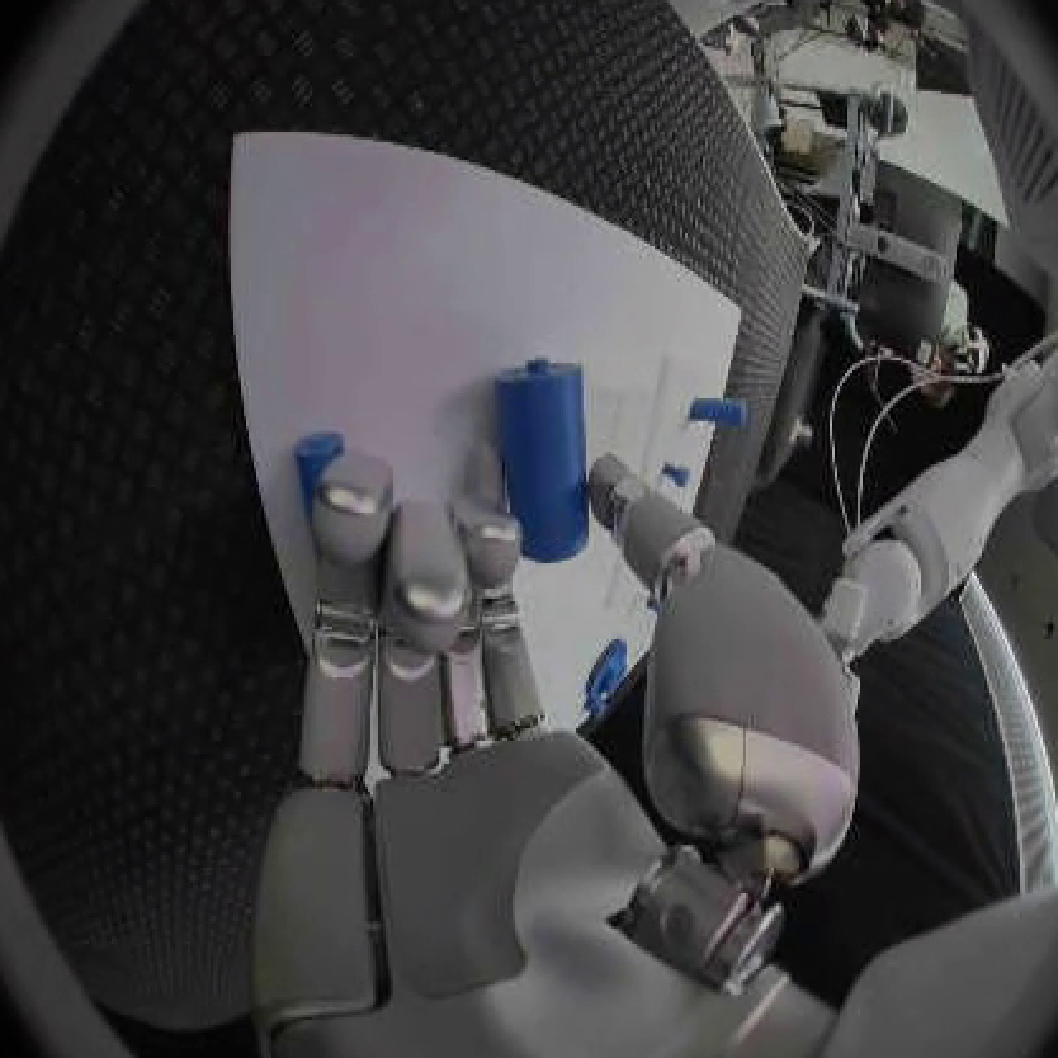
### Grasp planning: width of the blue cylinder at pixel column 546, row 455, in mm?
32mm

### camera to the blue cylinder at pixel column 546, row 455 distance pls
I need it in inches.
4.9in

